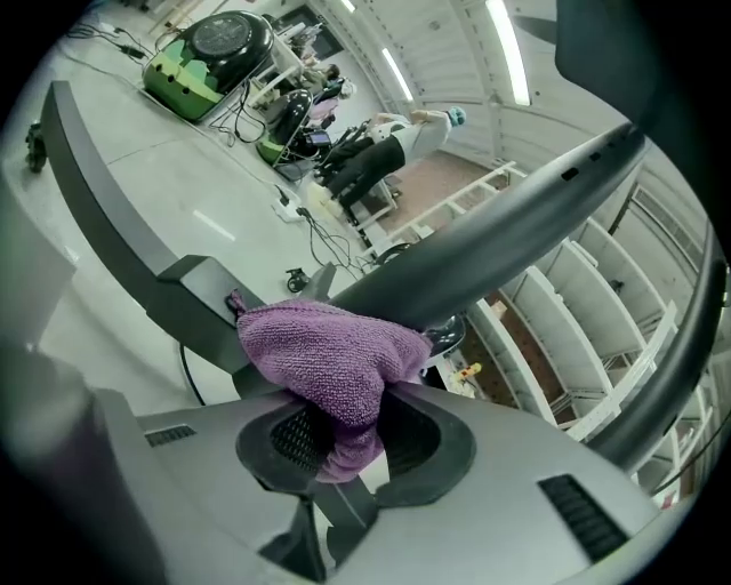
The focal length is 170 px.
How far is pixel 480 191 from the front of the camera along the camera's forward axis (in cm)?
143.3

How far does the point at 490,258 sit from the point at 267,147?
105.7 centimetres

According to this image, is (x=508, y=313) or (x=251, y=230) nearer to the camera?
(x=251, y=230)

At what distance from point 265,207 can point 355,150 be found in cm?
184.8

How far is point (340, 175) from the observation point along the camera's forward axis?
1339 millimetres

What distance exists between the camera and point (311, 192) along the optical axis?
1.328m

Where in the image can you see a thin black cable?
(185, 366)

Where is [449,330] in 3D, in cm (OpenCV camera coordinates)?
(45.1, 19.0, 82.6)

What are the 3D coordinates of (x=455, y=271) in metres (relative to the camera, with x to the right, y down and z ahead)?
(0.047, -0.011, 0.081)

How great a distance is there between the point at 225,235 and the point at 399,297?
373mm

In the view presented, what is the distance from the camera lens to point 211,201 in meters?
0.284

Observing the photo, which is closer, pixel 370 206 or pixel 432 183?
pixel 432 183

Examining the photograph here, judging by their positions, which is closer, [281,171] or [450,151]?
[281,171]

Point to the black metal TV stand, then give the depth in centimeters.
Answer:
[490, 245], 7.5 centimeters

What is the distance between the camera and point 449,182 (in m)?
2.466

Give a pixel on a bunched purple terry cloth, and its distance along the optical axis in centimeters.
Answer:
(326,354), 7.8 centimeters

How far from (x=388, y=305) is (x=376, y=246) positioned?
165.8 cm

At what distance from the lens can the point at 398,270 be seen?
9.7cm

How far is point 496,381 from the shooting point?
3.880 feet

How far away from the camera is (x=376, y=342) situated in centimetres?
8.8
